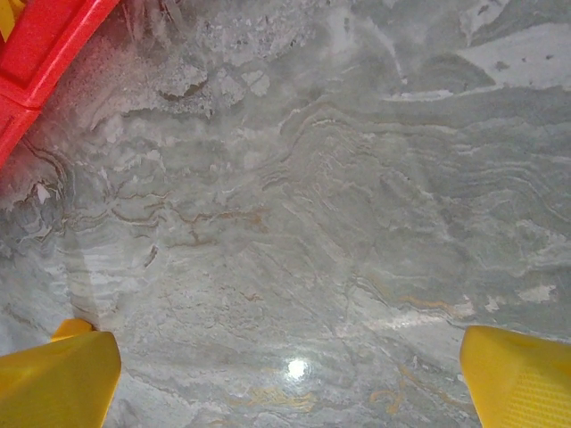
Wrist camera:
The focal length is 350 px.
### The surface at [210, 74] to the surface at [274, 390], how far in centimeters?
18.9 centimeters

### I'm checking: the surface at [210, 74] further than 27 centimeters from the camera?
no

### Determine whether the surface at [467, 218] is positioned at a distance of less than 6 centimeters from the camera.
no

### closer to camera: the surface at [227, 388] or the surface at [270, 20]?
the surface at [270, 20]

